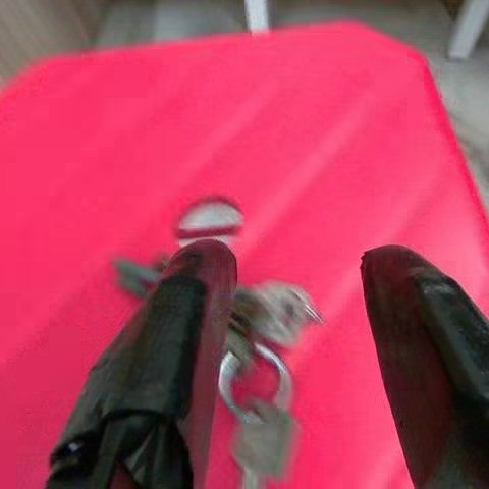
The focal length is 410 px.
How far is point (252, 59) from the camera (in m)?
0.232
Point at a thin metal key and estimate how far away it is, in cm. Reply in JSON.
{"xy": [262, 443], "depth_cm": 14.4}
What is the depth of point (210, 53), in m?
0.236
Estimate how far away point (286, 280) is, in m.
0.172
